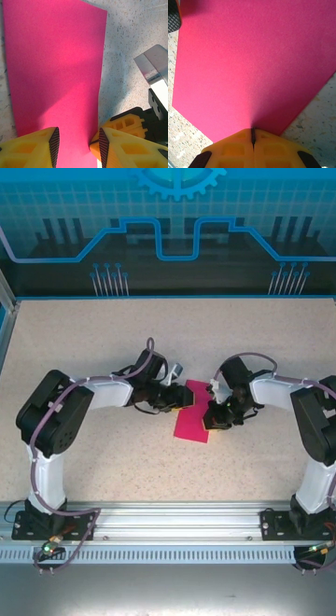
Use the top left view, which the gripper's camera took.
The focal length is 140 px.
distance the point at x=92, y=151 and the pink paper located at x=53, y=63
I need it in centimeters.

about 11.0 cm

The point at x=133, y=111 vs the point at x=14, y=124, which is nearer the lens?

the point at x=14, y=124

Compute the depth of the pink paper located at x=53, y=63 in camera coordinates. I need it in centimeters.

about 10.2 cm

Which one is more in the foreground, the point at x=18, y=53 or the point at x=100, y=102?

the point at x=18, y=53

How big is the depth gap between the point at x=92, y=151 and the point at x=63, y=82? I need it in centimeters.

about 4.1 cm

